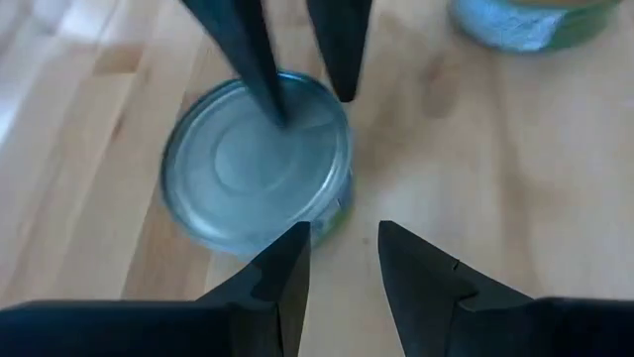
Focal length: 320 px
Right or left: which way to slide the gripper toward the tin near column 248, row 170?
Looks like left.

